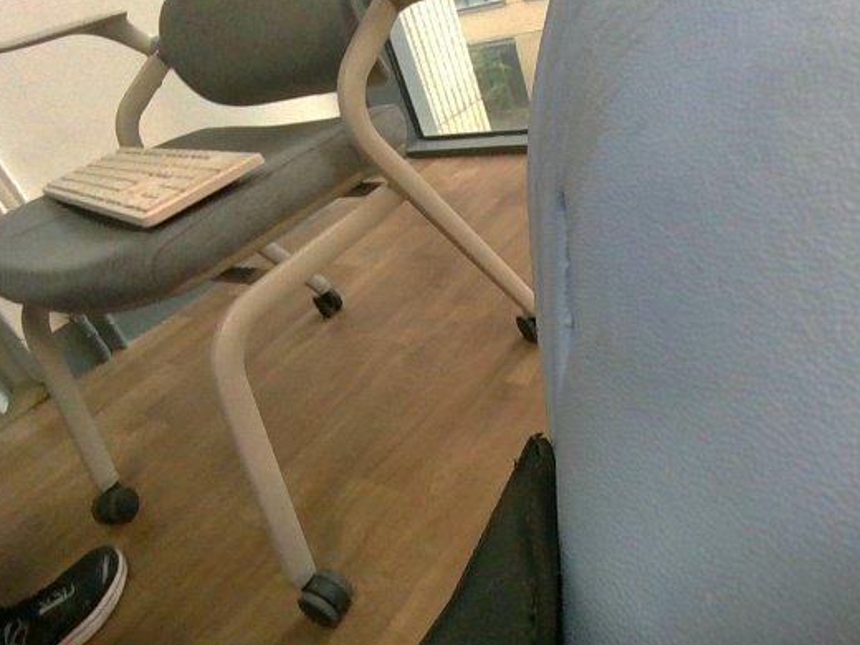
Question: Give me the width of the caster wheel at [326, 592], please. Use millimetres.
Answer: Best guess: 50 millimetres.

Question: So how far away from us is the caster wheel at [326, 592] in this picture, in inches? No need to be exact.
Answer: The caster wheel at [326, 592] sits about 28 inches away.

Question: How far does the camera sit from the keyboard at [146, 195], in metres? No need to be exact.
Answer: I'd estimate 0.67 metres.

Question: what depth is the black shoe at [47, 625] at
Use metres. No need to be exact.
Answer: About 0.79 metres.

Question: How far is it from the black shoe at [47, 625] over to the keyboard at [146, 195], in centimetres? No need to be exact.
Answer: My estimate is 55 centimetres.

